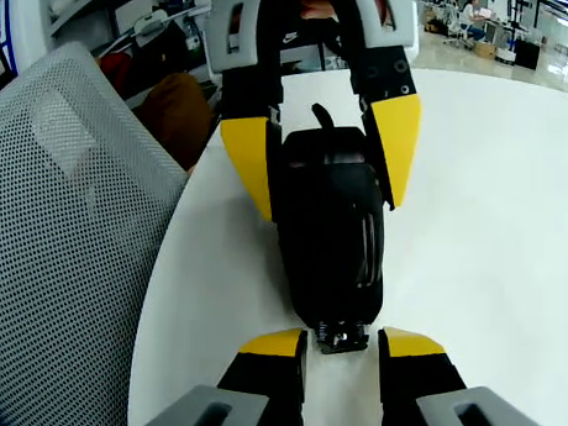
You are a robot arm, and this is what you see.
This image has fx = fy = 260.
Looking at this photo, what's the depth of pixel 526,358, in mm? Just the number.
83
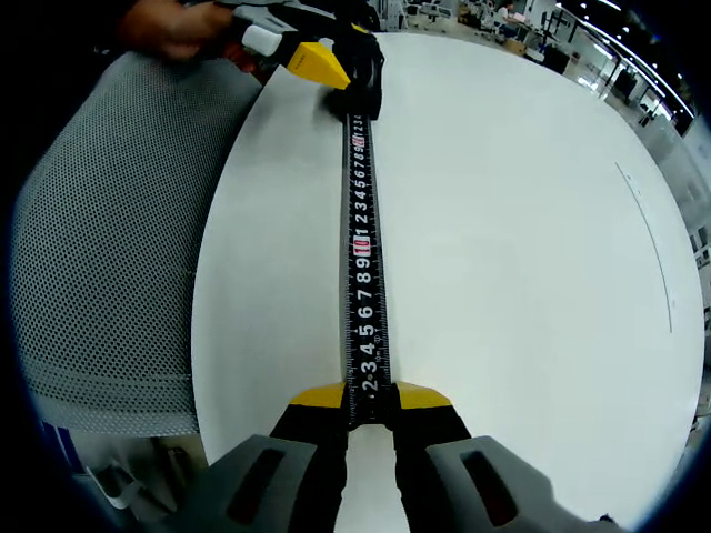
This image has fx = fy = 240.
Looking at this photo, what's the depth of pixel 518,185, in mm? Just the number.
168
